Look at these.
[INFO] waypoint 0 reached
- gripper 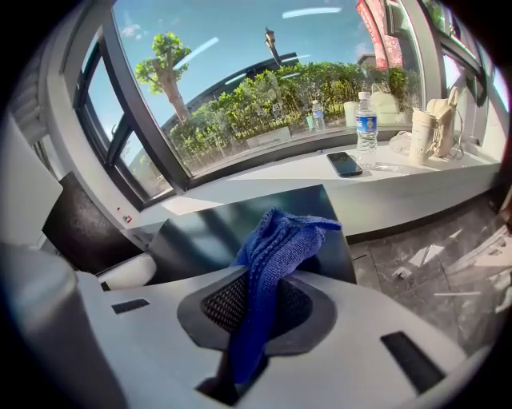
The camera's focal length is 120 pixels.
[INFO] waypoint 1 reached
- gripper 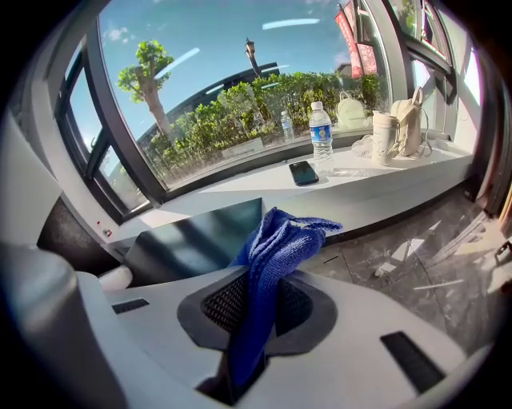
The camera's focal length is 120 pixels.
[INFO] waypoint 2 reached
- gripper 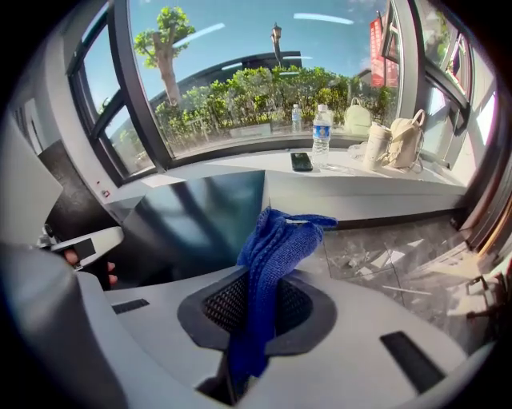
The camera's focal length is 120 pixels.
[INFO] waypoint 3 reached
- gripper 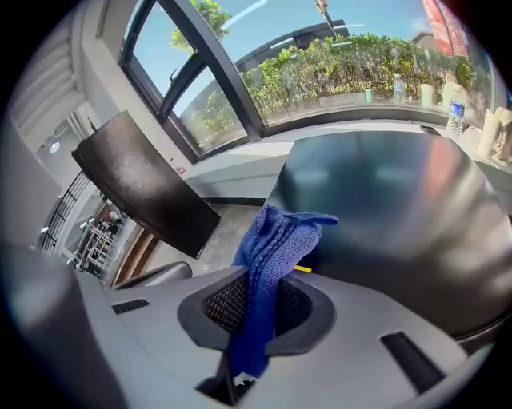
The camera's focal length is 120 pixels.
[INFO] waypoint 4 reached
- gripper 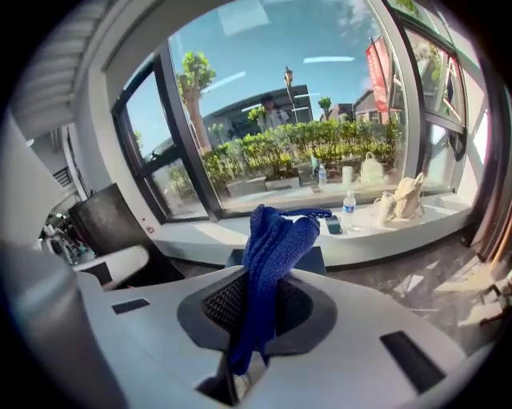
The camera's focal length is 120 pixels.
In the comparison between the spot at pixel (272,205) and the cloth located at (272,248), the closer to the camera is the cloth located at (272,248).
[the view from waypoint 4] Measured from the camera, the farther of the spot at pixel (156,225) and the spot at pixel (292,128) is the spot at pixel (156,225).
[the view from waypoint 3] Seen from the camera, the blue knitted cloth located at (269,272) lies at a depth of 8.1 centimeters.
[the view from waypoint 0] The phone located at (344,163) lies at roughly 35.6 centimeters from the camera.
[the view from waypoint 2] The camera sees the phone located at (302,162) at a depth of 48.4 centimeters.
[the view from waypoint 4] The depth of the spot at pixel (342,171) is 82.0 centimeters.
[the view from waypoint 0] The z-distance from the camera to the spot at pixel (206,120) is 56.4 centimeters.
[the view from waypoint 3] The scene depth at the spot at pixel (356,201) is 12.4 centimeters.
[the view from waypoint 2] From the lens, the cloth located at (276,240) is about 9.4 centimeters away.
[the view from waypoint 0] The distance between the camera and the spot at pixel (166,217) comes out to 60.6 centimeters.
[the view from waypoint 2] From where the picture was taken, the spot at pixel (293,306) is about 6.9 centimeters away.
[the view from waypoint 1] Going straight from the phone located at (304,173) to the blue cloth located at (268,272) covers 40.7 centimeters.
